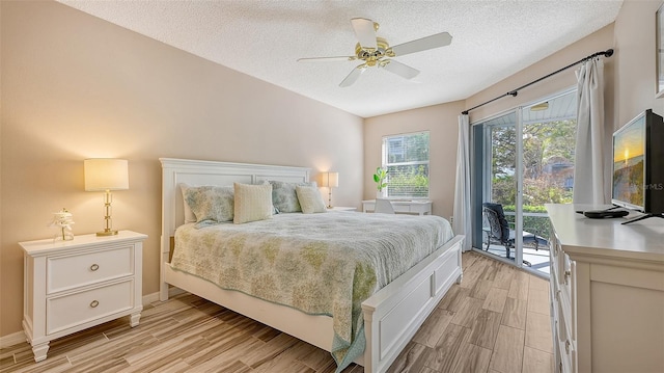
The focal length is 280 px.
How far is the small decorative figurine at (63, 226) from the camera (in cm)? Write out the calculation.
Edge pixels: (63, 208), (63, 241)
Actual size ≈ 24.8 cm
Size in the image = 241 - 208 = 33 px
Depth = focal length × actual size / size in the image = 280 × 24.8 / 33 = 210.4 cm
